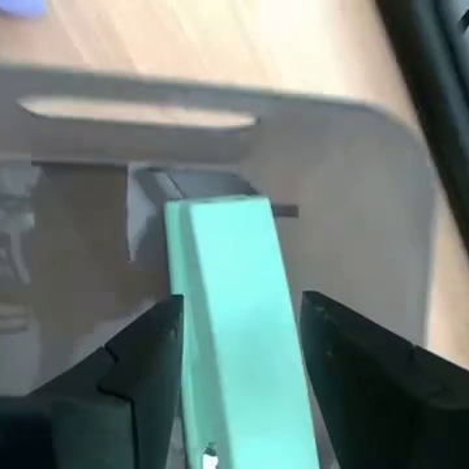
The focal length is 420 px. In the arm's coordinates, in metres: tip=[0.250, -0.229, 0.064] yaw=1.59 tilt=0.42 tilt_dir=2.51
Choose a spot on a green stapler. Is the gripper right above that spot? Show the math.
Green stapler: pixel (229, 313)
Where the gripper would land: (241, 308)
Gap right in the image ~ -0.004 m
Gap up in the image ~ 0.000 m
Image right, in the arm's axes = (cos(yaw), sin(yaw)) = (cos(1.59), sin(1.59)) = (-0.019, 1.000)
Image up, in the arm's axes = (-sin(yaw), cos(yaw)) = (-1.000, -0.019)
Move = gap right * image right + gap up * image up = -0.004 * (-0.019, 1.000) + 0.000 * (-1.000, -0.019) = (0.000, -0.004) m
Goal = tip + move = (0.250, -0.229) + (0.000, -0.004) = (0.250, -0.233) m
Length of the move = sqrt(0.000**2 + (-0.004)**2) = 0.004 m
Lined up (within 0.02 m)? 0.004 < 0.02, so yes
